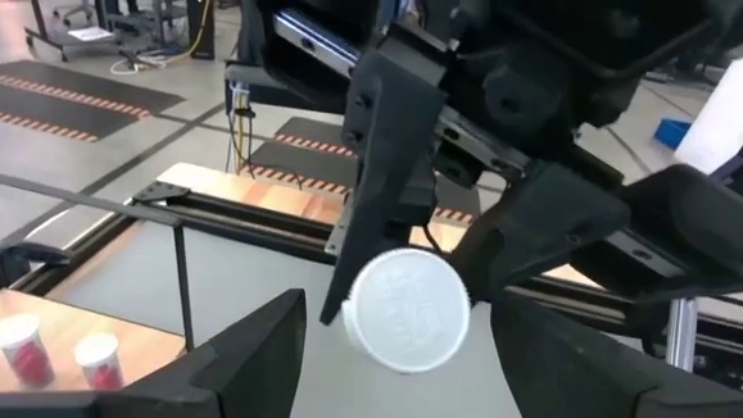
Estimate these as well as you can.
Input: Along the viewing direction, how far away is the white cap near (406, 308) (m)?
Output: About 0.093 m.
